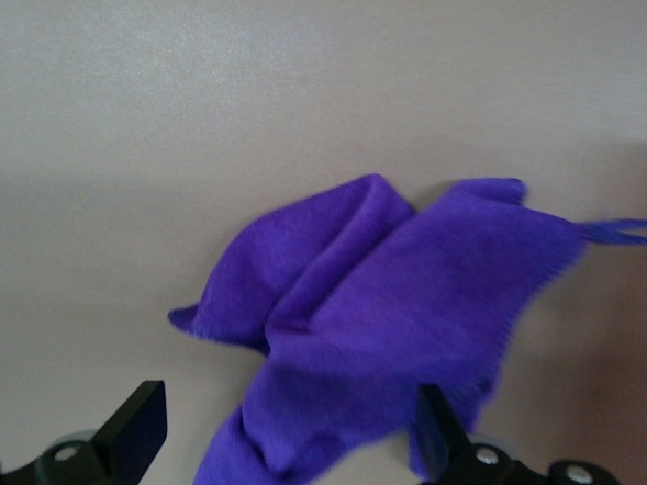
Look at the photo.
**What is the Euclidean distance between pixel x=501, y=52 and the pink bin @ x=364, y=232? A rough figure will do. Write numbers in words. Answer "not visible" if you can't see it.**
not visible

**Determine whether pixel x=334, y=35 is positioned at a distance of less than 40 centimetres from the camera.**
Yes.

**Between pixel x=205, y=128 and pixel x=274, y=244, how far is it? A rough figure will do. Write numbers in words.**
Seven centimetres.

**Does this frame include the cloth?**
Yes.

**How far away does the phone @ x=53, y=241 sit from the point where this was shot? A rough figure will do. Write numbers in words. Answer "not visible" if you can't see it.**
not visible

